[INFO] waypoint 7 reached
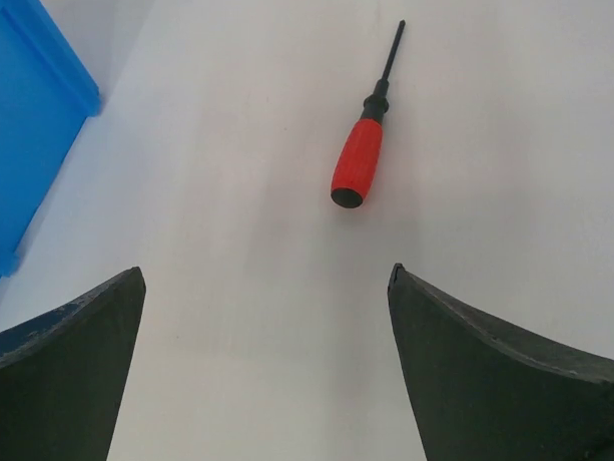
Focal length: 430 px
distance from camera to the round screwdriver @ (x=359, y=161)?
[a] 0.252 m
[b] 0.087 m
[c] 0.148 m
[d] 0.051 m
a
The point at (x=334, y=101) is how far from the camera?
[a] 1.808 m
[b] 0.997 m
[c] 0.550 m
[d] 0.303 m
d
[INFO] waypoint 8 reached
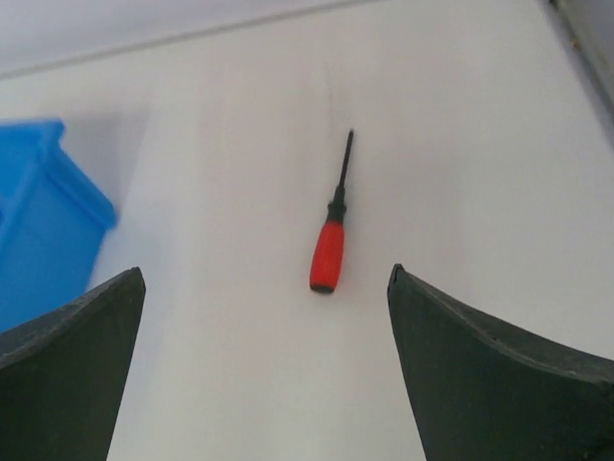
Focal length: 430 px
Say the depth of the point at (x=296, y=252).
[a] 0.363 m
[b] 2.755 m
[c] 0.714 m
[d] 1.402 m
a
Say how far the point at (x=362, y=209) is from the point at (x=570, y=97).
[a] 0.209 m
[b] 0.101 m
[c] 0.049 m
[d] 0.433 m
a
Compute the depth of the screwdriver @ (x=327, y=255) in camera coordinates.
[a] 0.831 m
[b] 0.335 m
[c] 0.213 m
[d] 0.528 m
b
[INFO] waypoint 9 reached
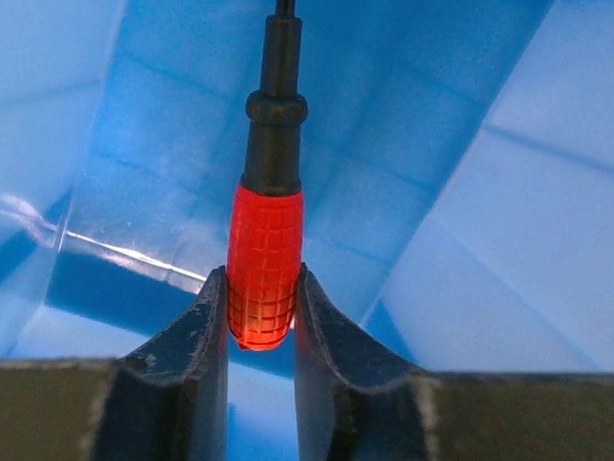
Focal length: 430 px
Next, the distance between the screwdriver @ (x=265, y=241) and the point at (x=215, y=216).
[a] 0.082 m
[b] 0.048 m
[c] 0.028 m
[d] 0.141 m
b
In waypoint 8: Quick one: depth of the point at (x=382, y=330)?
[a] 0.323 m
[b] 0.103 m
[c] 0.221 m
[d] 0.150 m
a
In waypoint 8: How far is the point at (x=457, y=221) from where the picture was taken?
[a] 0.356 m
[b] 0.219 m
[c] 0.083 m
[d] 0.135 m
a
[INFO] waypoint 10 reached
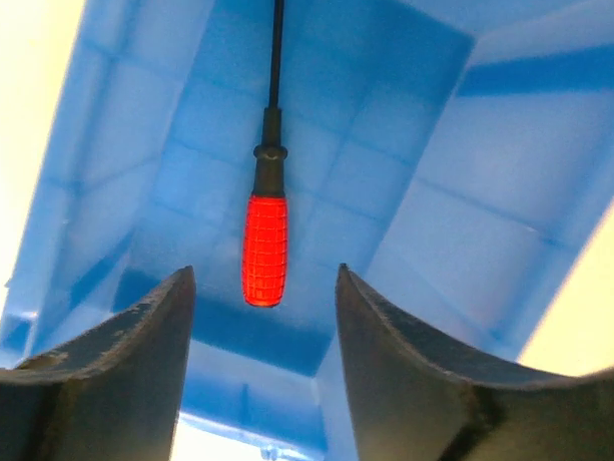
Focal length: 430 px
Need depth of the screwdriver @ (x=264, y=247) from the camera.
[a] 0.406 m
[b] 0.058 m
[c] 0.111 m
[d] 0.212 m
d
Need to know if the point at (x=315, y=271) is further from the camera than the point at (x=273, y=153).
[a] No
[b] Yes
b
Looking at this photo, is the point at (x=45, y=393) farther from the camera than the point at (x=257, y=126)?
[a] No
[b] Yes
a
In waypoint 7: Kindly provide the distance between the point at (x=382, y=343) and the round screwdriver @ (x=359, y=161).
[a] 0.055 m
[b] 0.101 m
b
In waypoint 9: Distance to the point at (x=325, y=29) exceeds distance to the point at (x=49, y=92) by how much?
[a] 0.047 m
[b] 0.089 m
a
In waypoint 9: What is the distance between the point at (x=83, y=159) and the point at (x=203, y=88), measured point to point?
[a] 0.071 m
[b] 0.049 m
b
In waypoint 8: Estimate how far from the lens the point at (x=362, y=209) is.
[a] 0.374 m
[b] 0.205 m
a
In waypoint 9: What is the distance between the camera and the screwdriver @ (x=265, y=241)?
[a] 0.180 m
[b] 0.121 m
b
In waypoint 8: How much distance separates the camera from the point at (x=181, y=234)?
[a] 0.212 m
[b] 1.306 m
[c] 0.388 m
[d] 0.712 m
c
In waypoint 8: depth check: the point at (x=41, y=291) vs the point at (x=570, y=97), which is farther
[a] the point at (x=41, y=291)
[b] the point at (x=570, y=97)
b
